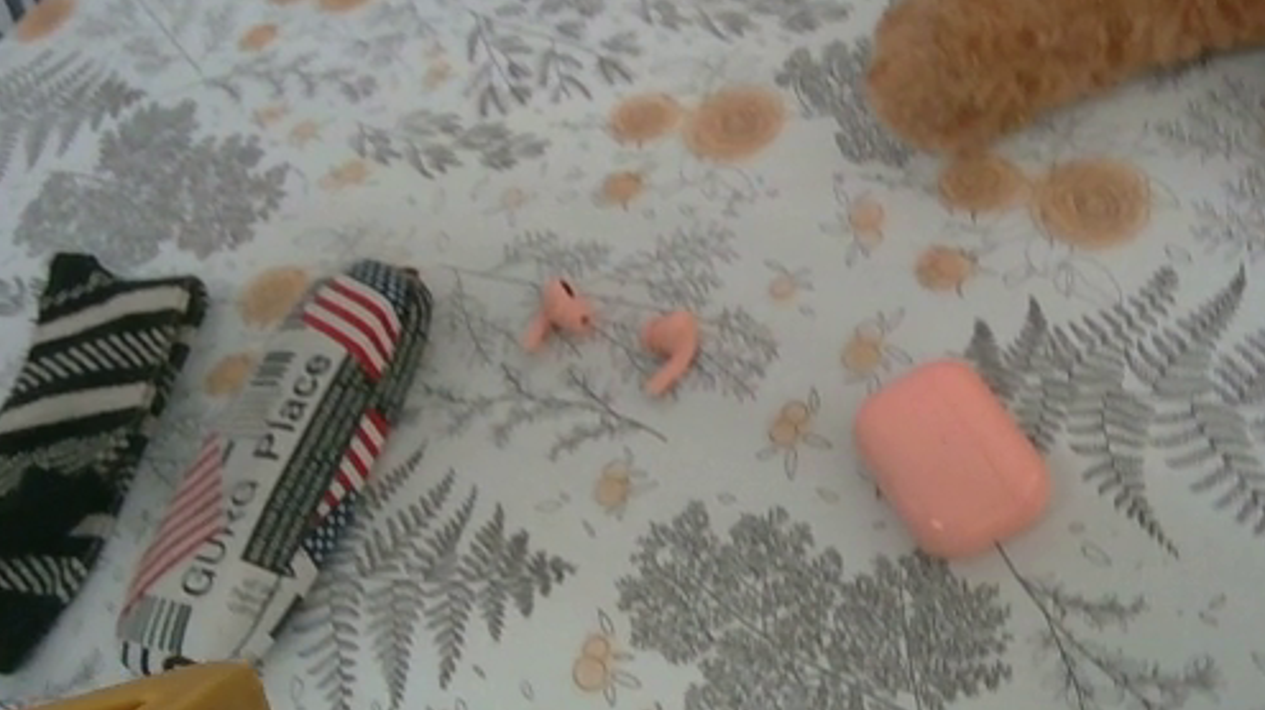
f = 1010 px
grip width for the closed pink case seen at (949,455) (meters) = 0.044
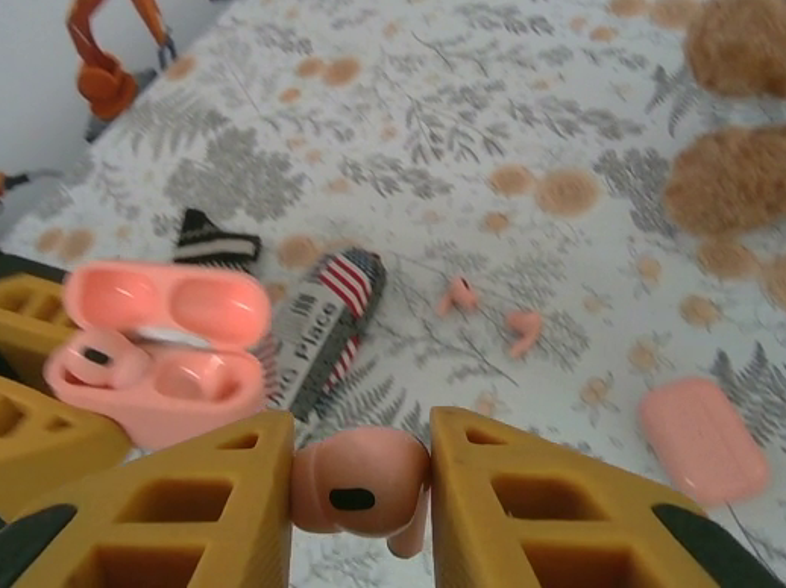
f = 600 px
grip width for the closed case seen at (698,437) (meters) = 0.044
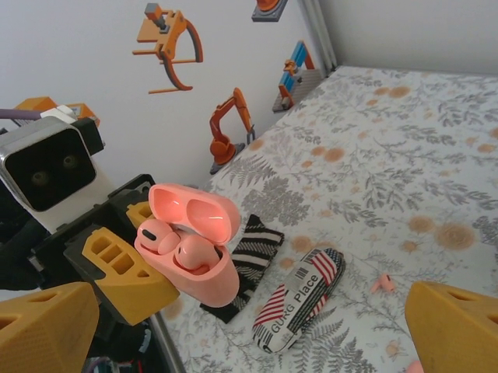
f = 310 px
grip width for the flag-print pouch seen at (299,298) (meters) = 0.060
